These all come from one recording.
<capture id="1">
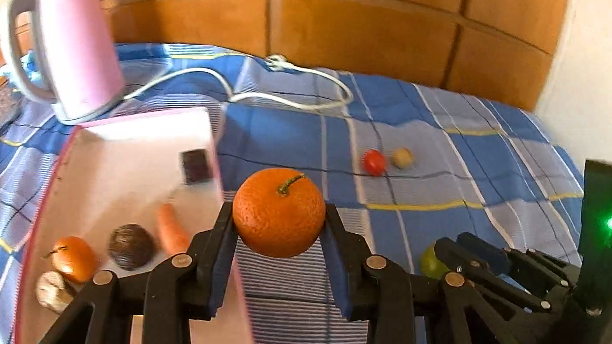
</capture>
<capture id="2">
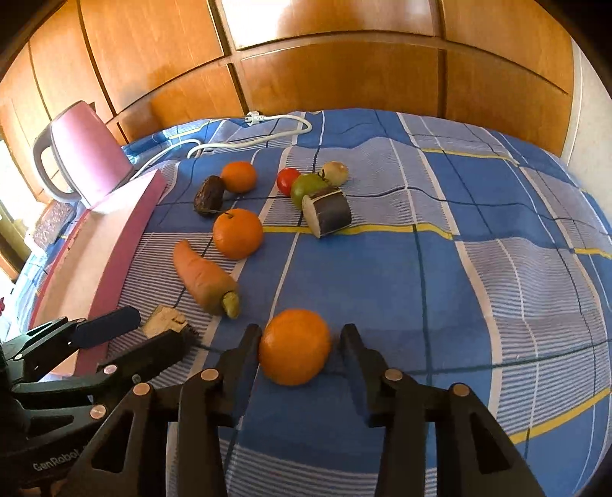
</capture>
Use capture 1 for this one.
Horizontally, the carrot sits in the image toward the left.
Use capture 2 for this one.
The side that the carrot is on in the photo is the left.
